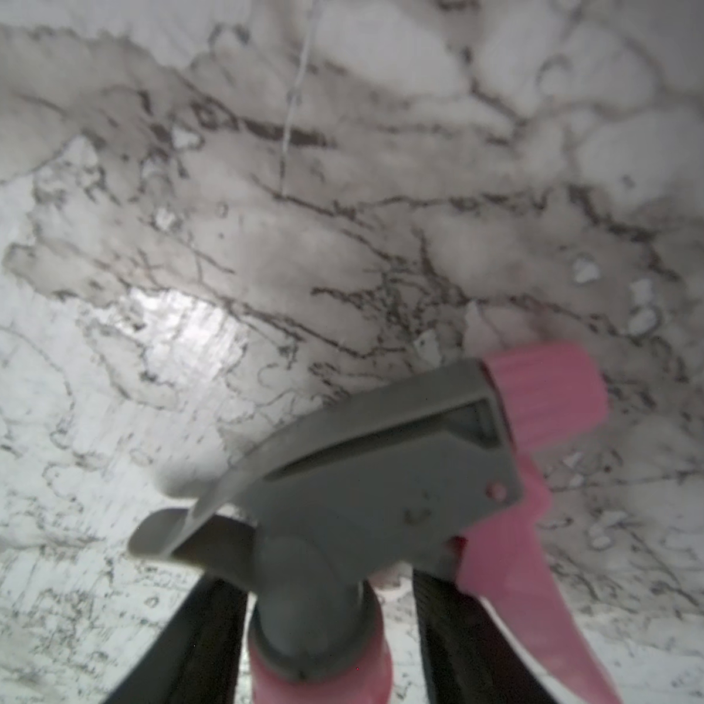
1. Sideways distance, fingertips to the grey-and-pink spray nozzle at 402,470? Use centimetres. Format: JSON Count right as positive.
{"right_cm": 1.1}
